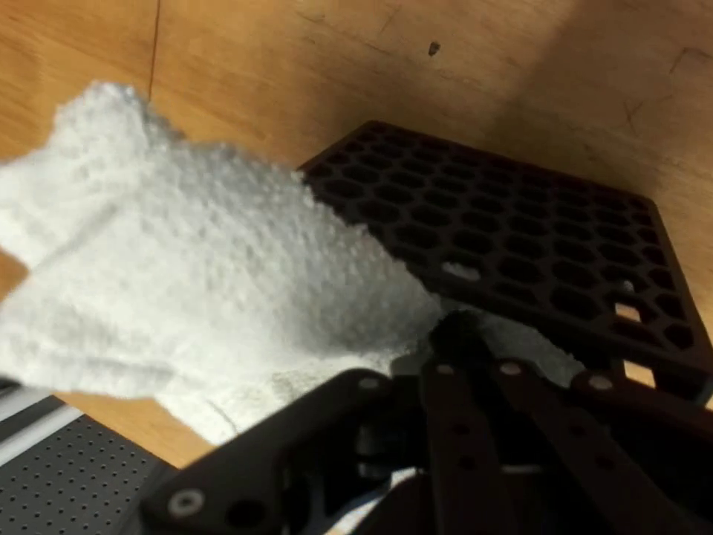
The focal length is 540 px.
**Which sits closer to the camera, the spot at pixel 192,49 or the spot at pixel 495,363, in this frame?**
The spot at pixel 495,363.

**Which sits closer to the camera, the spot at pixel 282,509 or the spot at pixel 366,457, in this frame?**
The spot at pixel 282,509.

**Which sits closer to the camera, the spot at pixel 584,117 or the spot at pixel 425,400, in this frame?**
The spot at pixel 425,400.

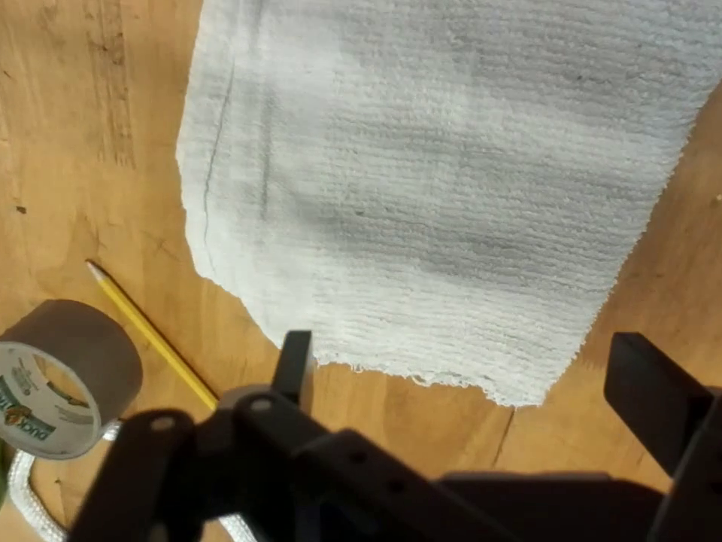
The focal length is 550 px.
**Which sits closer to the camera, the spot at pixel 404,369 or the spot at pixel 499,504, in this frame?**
The spot at pixel 499,504.

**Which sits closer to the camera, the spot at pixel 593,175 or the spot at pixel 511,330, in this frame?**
The spot at pixel 593,175.

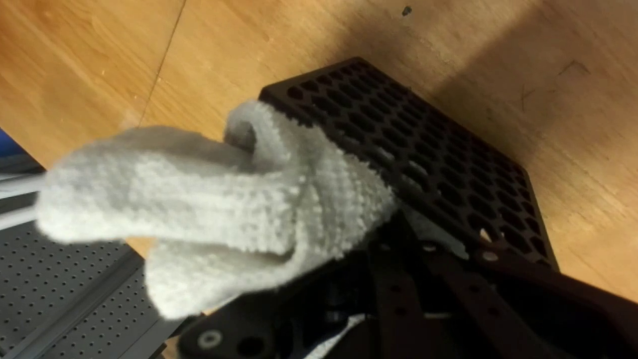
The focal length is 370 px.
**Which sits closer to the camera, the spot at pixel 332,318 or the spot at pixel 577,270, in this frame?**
The spot at pixel 332,318.

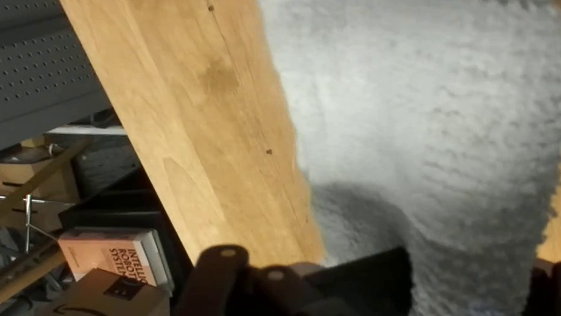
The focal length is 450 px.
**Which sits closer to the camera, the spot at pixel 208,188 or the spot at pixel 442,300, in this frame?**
The spot at pixel 442,300.

